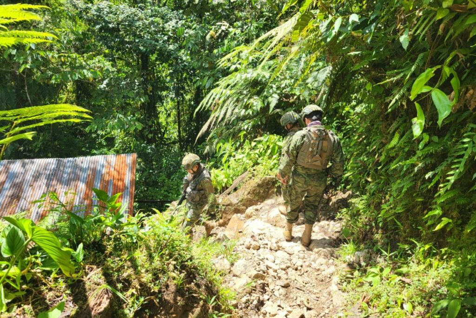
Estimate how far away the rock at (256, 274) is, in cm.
355.1
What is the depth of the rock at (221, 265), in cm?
367.8
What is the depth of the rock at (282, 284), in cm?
366.2
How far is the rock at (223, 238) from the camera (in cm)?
488.7
